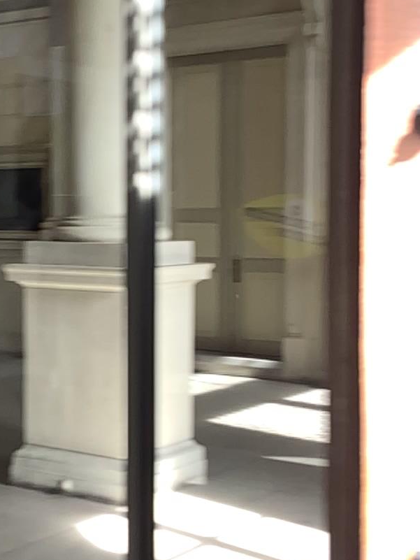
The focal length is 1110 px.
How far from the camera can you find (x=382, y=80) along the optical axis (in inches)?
51.2

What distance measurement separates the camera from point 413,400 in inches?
51.9

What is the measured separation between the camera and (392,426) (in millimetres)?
1326

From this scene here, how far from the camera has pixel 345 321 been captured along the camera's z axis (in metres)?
1.34
